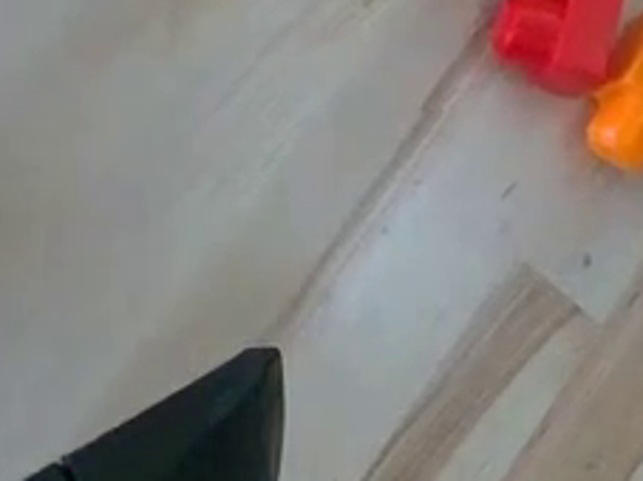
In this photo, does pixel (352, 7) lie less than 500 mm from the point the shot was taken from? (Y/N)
Y
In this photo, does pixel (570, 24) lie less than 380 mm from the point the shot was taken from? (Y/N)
Y
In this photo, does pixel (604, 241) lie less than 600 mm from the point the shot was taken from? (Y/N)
Y
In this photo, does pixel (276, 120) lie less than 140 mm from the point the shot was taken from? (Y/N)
N
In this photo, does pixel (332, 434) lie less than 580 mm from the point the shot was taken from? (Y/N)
Y
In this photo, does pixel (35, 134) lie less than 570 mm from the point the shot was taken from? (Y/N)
Y
